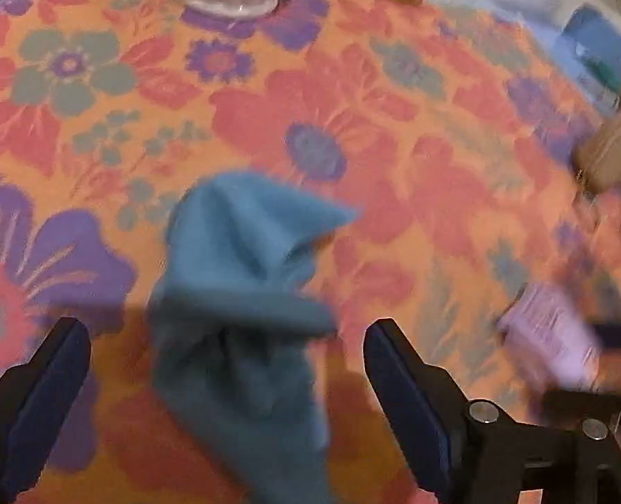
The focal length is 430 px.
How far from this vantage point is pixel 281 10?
10.42 inches

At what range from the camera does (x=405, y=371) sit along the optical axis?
0.307 feet

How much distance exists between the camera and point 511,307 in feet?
0.655

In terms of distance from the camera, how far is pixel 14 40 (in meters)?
0.173

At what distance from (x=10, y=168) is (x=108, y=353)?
0.296 ft

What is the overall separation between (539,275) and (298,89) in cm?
17.3

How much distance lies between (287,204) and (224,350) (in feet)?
0.198

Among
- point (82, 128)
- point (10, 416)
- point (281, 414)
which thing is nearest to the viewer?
point (10, 416)

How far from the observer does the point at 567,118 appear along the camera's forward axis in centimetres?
34.8

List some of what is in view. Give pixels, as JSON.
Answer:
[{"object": "crumpled blue cloth", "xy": [249, 324]}]

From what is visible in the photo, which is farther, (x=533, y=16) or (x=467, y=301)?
(x=533, y=16)

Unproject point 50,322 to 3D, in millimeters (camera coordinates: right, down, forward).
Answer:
(-85, 26, 123)

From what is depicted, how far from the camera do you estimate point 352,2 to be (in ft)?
0.991

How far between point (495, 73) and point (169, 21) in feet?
0.897

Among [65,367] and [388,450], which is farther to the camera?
[388,450]

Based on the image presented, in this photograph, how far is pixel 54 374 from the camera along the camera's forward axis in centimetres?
7.9

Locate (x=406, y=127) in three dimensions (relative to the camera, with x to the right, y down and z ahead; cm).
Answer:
(5.9, -7.1, 24.0)

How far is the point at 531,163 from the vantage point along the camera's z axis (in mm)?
275
